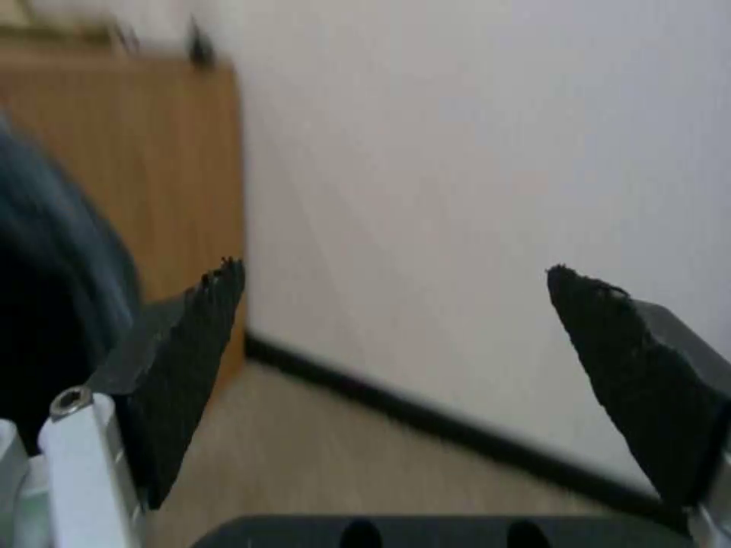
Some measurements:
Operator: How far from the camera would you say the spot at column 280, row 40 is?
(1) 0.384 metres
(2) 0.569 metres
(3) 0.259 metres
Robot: (2)
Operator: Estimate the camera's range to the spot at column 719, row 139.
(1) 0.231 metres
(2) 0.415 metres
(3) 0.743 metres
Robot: (2)
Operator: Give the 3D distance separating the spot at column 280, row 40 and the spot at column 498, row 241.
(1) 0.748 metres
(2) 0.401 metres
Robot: (2)
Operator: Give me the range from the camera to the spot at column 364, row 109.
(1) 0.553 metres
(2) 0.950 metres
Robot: (1)
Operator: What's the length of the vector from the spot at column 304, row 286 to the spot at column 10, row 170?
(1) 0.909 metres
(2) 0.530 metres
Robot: (2)
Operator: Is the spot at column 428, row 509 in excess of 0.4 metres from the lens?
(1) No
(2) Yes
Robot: (2)
